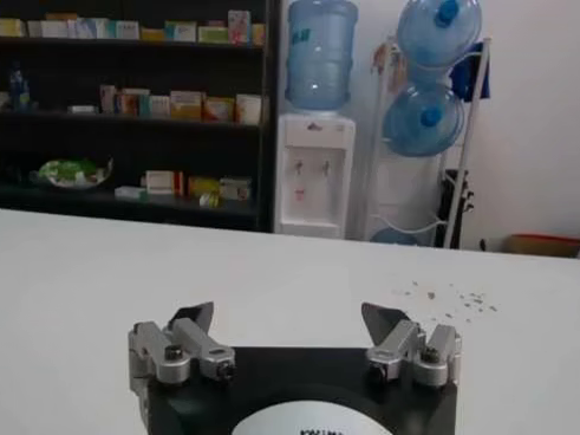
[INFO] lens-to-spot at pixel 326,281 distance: 0.51 meters.
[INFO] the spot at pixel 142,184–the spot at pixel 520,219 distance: 1.80 meters.
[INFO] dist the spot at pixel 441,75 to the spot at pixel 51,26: 1.59 meters.
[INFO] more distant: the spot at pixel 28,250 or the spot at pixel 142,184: The spot at pixel 142,184.
